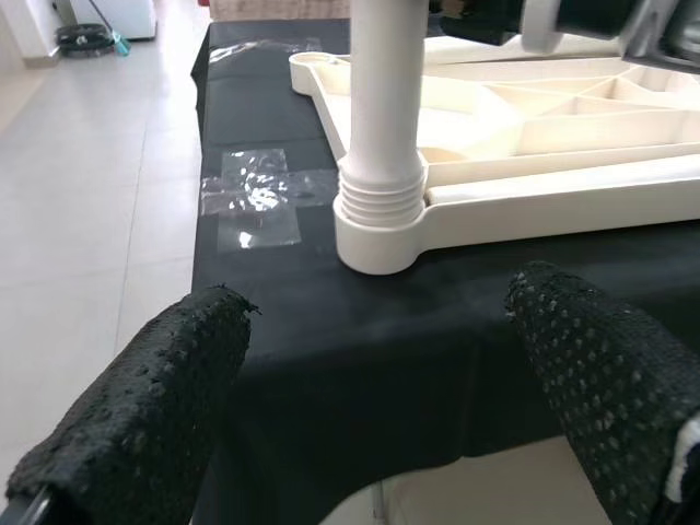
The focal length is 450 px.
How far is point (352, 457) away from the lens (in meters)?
0.31

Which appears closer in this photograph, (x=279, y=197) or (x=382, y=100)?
(x=382, y=100)

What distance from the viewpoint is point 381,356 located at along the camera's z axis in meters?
0.28

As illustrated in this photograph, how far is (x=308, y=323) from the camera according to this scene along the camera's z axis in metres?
0.28

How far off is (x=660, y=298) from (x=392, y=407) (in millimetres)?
201

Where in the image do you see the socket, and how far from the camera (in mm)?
(376,235), 277 mm

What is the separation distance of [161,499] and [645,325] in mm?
78

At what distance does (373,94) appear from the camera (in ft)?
0.76

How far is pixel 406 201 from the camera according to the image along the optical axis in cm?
27.0

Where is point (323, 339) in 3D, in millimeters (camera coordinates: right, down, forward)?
(-19, 46, 274)

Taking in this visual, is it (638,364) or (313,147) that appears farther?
(313,147)

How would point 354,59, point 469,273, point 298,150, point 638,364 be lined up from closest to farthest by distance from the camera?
point 638,364, point 354,59, point 469,273, point 298,150

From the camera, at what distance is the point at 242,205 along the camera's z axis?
0.37 meters

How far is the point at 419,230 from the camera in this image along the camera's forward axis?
296 millimetres

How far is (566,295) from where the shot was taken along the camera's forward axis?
0.08 m

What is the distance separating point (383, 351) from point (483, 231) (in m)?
0.11

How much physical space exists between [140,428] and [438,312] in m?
0.25

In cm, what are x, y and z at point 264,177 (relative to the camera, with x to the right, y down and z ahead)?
(-8.1, -7.8, 40.1)
